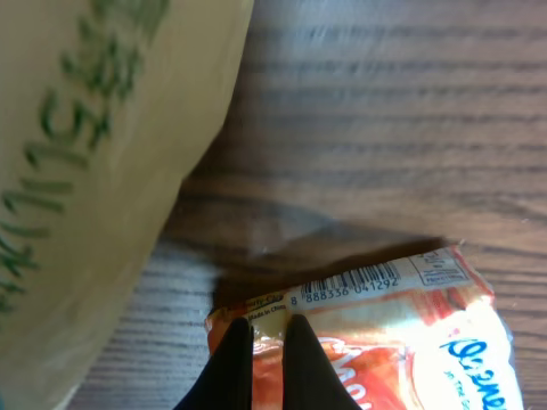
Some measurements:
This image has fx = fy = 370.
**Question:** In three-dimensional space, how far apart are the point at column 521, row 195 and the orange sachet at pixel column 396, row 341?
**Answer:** 0.057 m

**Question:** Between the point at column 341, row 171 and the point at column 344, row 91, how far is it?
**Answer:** 0.020 m

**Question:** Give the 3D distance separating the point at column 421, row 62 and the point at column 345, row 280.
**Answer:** 0.059 m

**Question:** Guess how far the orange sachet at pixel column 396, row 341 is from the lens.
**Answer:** 0.089 m

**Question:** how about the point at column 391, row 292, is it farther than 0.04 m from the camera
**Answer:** Yep

